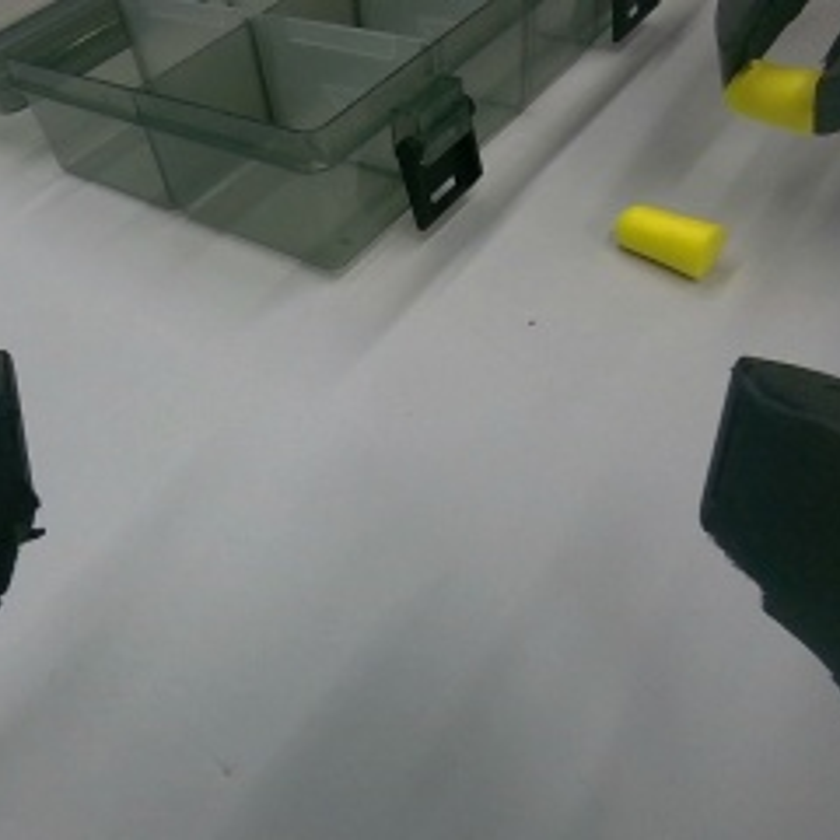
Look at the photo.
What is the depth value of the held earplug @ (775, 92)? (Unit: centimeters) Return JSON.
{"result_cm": 16.1}

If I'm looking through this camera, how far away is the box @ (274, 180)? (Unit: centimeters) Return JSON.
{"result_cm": 19.2}

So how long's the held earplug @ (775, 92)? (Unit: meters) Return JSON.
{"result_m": 0.018}

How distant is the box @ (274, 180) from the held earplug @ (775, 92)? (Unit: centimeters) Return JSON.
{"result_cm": 11.3}

